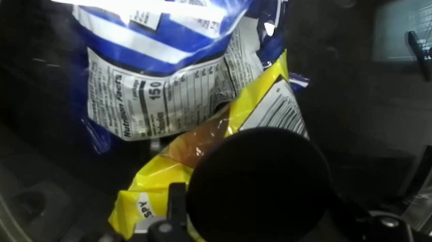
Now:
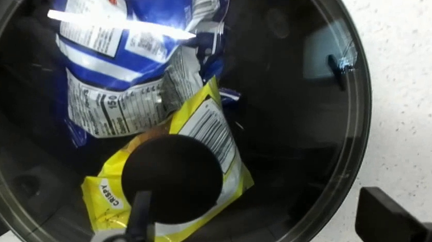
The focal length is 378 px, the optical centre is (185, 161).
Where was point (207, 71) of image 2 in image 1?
[264, 52]
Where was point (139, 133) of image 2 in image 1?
[182, 133]
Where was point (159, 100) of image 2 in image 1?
[213, 88]
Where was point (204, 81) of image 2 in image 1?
[266, 62]
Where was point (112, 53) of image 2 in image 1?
[154, 25]
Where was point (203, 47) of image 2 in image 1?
[264, 18]
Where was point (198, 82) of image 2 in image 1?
[257, 65]
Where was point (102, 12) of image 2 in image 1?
out of view
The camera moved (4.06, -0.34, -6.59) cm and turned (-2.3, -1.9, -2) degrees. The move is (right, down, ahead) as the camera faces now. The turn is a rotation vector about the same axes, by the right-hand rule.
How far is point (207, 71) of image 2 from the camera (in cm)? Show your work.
Same point in image 1: (264, 52)
Lens distortion: small
Without the rotation = (264, 52) rotated by (2.3, 1.9, 2) degrees = (282, 38)
Disparity in x = 282 − 207 = 75 px
Pixels from centre = 282 − 185 = 97 px
Depth = (focal length × move right − pixels from centre × move ahead) ÷ disparity = (378 × 4.06 − 97 × (-6.59)) ÷ 75 = (1534.68 − (-639.23)) ÷ 75 = 2173.91 ÷ 75 = 29.0 cm
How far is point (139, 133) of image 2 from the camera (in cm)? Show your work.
Same point in image 1: (182, 133)
Lens distortion: small
Without the rotation = (182, 133) rotated by (2.3, 1.9, 2) degrees = (196, 118)
Disparity in x = 196 − 139 = 57 px
Pixels from centre = 196 − 185 = 11 px
Depth = (focal length × move right − pixels from centre × move ahead) ÷ disparity = (378 × 4.06 − 11 × (-6.59)) ÷ 57 = (1534.68 − (-72.49)) ÷ 57 = 1607.17 ÷ 57 = 28.2 cm
